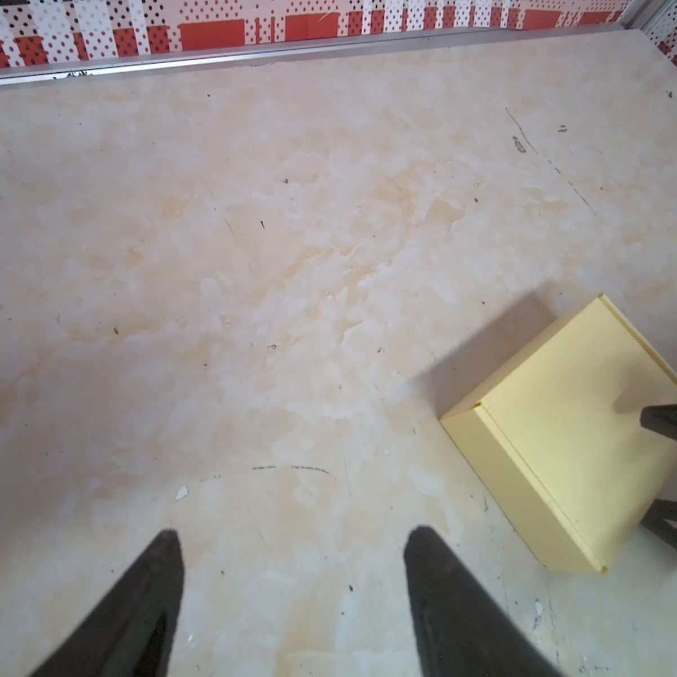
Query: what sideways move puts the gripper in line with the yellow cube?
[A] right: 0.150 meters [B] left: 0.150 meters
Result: A
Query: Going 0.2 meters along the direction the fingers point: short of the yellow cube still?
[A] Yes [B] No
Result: B
